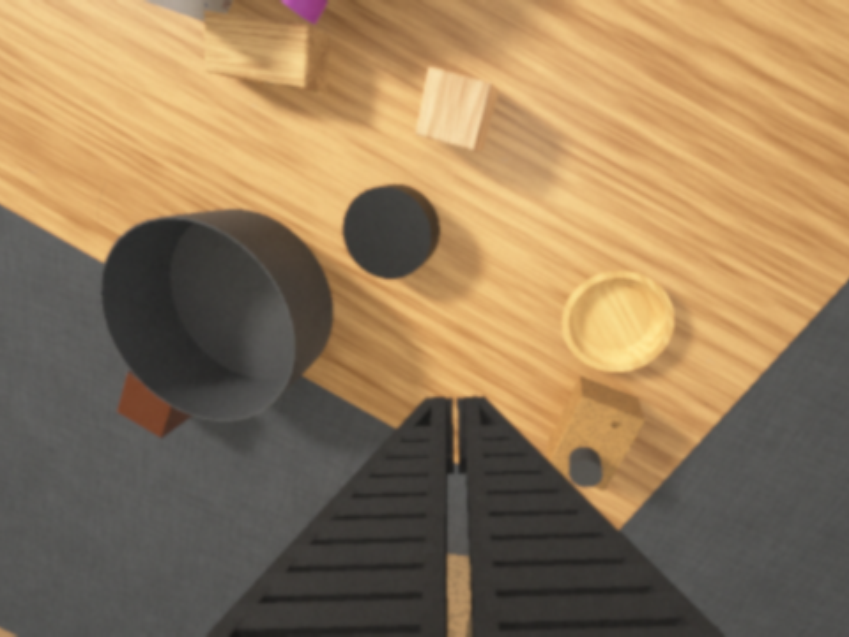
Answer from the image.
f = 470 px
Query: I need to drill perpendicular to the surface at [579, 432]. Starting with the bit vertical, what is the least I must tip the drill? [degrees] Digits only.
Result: 0
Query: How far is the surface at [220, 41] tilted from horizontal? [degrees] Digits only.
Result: 0
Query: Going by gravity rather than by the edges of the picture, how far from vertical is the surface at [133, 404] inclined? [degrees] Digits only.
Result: 90
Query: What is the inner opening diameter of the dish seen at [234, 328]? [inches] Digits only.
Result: 5.4
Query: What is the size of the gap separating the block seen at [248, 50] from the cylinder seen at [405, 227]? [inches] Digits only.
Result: 2.6
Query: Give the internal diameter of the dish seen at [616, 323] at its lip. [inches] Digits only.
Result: 2.3
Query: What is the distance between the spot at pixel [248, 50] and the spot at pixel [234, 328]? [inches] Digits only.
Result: 7.8
